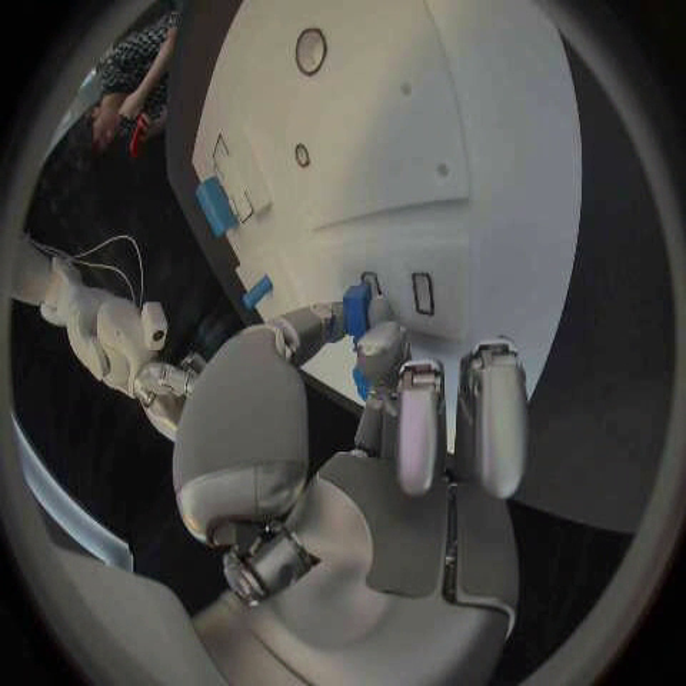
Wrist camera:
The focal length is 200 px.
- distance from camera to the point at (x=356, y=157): 3 inches
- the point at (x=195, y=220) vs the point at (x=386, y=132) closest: The point at (x=386, y=132)
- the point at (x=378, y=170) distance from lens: 3 inches
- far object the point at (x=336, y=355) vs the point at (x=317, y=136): The point at (x=336, y=355)
